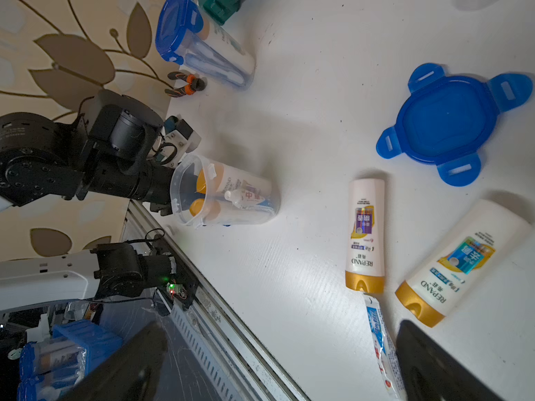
Q1. In the end effector's frame, what is the left/right and up/down move toward the clipped lid at [179, 18], in metres?
A1. Left 0.135 m / up 0.157 m.

Q2. Determine if the end effector, advanced 0.67 m along its pointing direction, would still be short of the clipped lid at [179, 18]. True or false?
A2. False.

